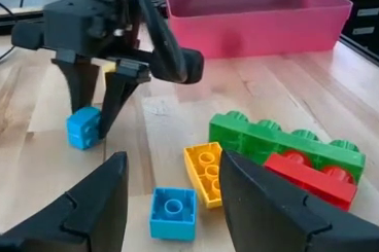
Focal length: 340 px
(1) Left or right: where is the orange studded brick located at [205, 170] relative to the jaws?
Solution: Right
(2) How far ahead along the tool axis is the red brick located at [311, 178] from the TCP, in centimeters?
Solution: 11.3 centimeters
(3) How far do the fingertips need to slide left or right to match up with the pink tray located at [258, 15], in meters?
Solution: Right: 0.139 meters
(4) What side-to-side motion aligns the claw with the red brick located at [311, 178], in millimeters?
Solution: Right: 110 millimeters
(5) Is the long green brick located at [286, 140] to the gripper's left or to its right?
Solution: Right
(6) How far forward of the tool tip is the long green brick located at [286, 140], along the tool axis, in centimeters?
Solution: 15.6 centimeters
